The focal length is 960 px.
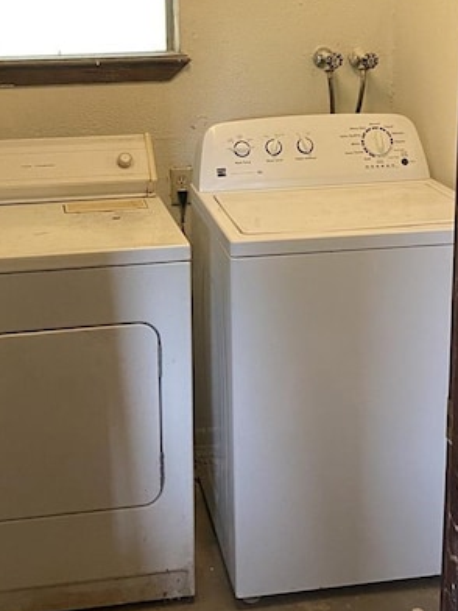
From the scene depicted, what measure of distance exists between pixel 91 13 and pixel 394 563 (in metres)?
1.73

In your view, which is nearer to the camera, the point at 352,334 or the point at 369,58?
the point at 352,334

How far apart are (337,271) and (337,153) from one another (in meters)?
0.63

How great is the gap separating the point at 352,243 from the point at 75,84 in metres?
1.08

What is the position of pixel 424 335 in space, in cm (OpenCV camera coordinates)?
(45, 7, 227)

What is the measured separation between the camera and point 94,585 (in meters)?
2.38

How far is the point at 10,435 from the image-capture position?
86.9 inches

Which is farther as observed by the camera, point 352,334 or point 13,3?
point 13,3

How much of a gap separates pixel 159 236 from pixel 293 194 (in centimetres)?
51

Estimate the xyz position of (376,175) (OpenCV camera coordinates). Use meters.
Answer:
(0.42, -0.37, 2.70)

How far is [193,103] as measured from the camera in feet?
9.37

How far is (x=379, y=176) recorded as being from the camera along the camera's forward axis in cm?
270

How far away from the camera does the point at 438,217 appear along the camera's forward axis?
7.57 feet

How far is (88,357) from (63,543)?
46 centimetres

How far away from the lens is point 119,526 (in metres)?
2.33

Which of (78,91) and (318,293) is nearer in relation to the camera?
(318,293)

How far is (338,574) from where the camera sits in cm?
243

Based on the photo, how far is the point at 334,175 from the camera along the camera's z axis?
8.83ft

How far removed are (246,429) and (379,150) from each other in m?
0.94

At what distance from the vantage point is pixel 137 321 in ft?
7.17

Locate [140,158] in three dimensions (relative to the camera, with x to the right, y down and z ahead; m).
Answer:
(-0.25, -0.42, 2.71)
